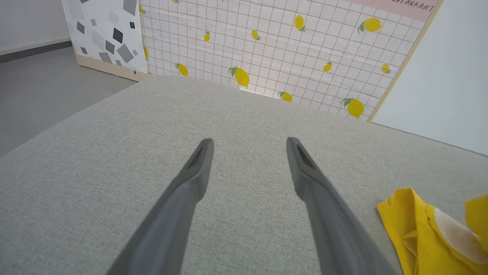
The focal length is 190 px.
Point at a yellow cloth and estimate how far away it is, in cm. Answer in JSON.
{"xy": [437, 246], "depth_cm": 16.8}
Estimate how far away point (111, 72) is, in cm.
115.5
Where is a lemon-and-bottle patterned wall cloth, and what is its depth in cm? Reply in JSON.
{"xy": [314, 52], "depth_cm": 82.8}
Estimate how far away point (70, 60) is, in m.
1.256
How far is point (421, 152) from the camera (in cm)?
36.5
